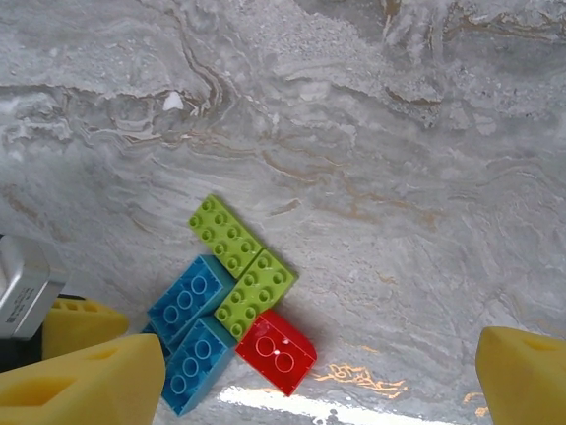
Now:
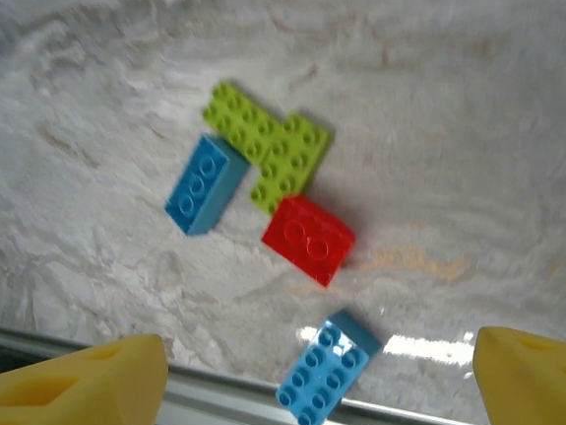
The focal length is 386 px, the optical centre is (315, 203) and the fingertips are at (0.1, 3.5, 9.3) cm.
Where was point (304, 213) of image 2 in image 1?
[275, 328]
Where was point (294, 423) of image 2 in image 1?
out of view
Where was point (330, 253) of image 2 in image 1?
[294, 367]
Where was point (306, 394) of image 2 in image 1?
out of view
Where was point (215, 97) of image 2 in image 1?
[203, 209]
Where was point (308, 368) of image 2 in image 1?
out of view
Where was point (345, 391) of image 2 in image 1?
out of view
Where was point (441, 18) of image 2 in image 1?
[400, 189]
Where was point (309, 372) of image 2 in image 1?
out of view
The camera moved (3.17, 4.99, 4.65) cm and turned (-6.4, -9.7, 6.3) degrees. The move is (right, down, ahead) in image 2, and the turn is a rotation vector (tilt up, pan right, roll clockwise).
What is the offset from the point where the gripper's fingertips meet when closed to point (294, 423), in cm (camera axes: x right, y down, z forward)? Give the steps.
In image 1: out of view, so can't triangulate
Depth by eye ~ 24.8 cm
Right of the camera ~ -1.3 cm
Down from the camera ~ 14.3 cm
Offset = (right, down, depth) - fingertips = (-1.3, 14.3, 24.8) - (0.1, 3.5, 9.3) = (-1.4, 10.8, 15.5) cm
Would the fingertips close on that exact spot? no
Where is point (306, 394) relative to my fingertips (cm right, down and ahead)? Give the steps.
In image 1: out of view, so can't triangulate
Depth by eye ~ 22.3 cm
Right of the camera = (x - centre x) * depth / focal length = (306 - 315) * 22.3 / 386 = -0.5 cm
Down from the camera = (y - centre y) * depth / focal length = (394 - 203) * 22.3 / 386 = 11.0 cm
Offset = (right, down, depth) - fingertips = (-0.5, 11.0, 22.3) - (0.1, 3.5, 9.3) = (-0.6, 7.5, 13.0) cm
Would the fingertips close on that exact spot? no
